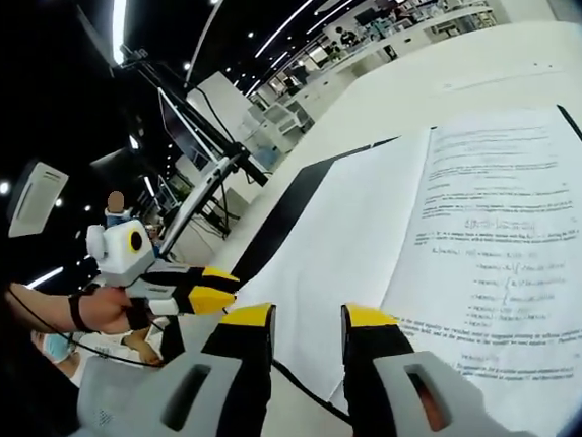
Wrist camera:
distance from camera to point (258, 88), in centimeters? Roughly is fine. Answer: About 479 centimeters
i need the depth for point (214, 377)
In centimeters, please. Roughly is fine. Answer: About 5 centimeters
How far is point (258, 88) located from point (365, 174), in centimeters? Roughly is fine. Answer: About 567 centimeters
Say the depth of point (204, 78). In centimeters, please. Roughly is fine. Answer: About 395 centimeters
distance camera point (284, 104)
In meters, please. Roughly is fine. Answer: About 2.91 meters
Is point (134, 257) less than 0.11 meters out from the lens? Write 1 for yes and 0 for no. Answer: 0
